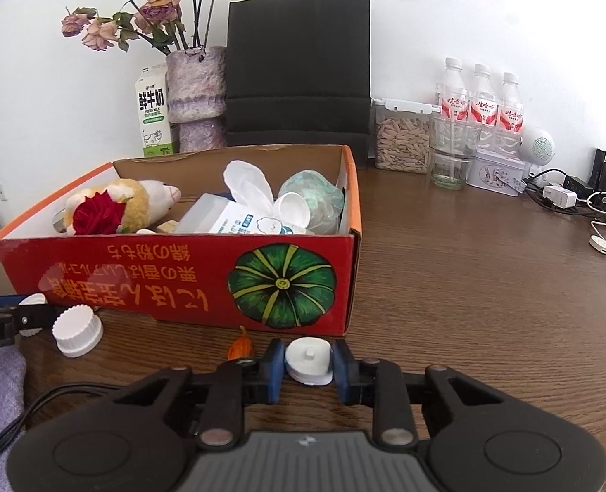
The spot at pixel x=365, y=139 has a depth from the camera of 48 centimeters.
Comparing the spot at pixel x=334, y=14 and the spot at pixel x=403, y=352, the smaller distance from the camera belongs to the spot at pixel x=403, y=352.
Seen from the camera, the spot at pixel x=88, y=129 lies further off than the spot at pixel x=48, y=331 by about 52 centimeters.
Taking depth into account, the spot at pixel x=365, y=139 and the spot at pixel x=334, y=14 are 23 centimeters apart.
